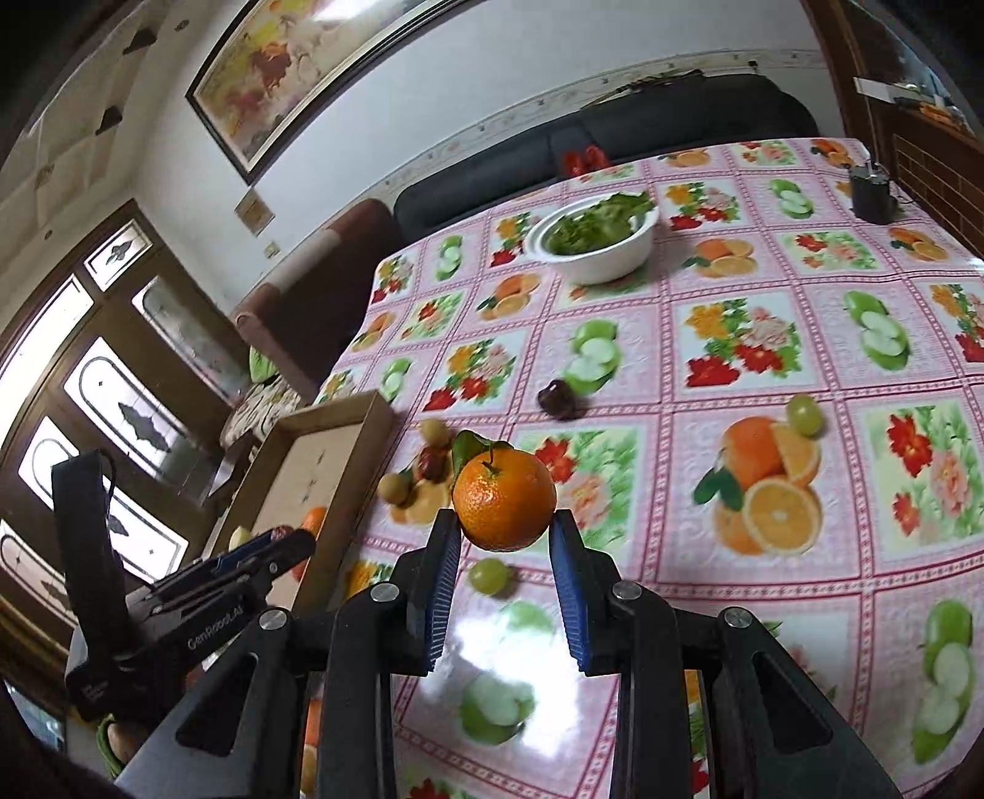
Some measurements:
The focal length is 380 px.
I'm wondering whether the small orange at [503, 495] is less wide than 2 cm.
no
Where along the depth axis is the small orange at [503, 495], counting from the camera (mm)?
106 mm
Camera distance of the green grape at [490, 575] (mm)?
205 mm
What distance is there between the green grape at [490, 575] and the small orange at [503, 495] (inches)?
4.7 in
